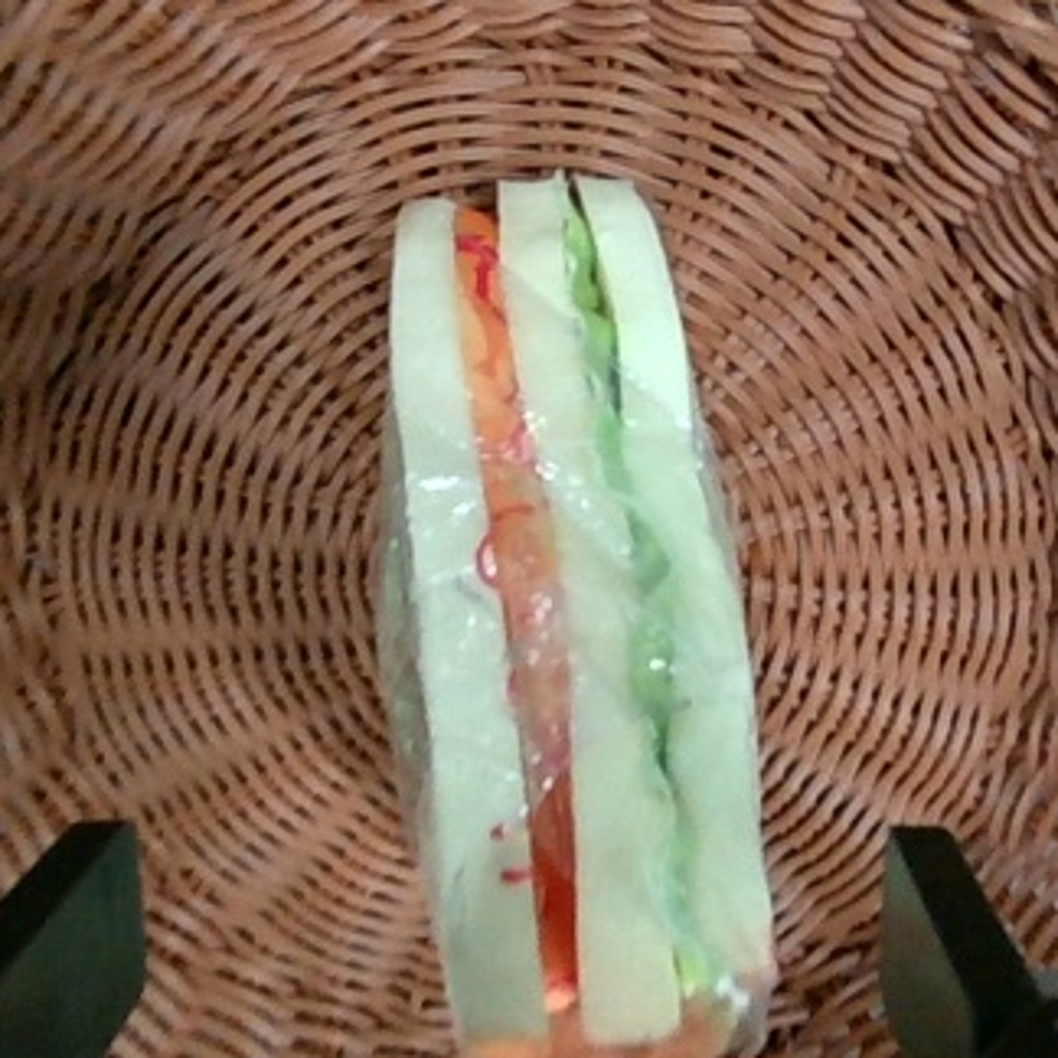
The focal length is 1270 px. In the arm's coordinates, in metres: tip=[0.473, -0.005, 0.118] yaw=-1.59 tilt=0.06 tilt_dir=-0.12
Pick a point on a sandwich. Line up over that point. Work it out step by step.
Sandwich: at (560, 706)
Going straight down, the gripper lands at: (523, 841)
Gap right in the image: about 0.005 m
Gap up in the image: about 0.014 m
Image right, in the arm's axes = (cos(yaw), sin(yaw)) = (cos(-1.59), sin(-1.59)) = (-0.019, -1.000)
Image up, in the arm's axes = (-sin(yaw), cos(yaw)) = (1.000, -0.019)
Move = gap right * image right + gap up * image up = 0.005 * (-0.019, -1.000) + 0.014 * (1.000, -0.019) = (0.014, -0.005) m
New position = tip + move = (0.473, -0.005) + (0.014, -0.005) = (0.487, -0.010) m
Length of the move = sqrt(0.014^2 + (-0.005)^2) = 0.015 m
Already lined up (within 0.02 m)? 0.015 < 0.02, so yes
